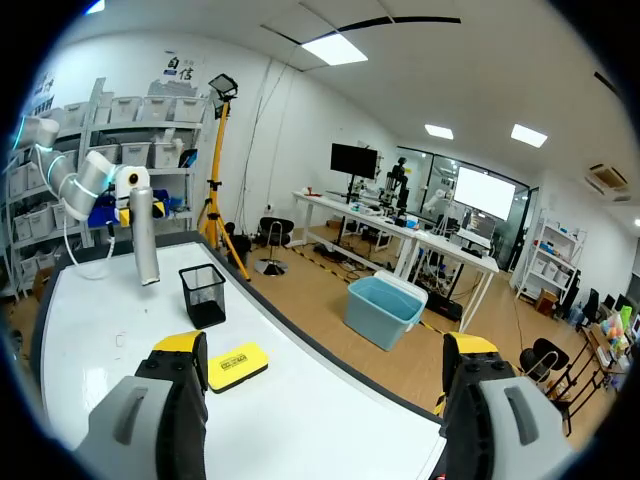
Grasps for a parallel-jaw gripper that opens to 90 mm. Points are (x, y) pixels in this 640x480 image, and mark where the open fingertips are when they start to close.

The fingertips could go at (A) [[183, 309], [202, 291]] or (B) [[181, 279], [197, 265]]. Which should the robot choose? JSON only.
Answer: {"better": "A", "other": "finger_hits_object"}

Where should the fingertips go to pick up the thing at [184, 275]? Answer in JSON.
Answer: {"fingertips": [[184, 300], [225, 287]]}

